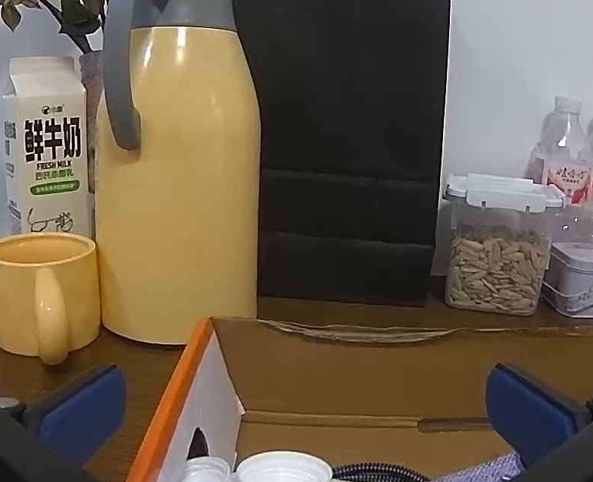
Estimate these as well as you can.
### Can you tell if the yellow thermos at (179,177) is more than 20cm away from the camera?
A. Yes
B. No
A

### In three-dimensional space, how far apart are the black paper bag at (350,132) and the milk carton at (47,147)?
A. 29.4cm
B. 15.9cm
A

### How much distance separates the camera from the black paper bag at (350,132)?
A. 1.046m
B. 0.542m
B

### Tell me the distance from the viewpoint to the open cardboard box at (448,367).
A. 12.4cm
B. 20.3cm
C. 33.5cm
C

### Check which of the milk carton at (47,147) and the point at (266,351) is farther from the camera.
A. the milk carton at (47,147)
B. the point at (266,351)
A

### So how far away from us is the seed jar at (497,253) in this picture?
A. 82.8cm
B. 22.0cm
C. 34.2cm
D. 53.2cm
D

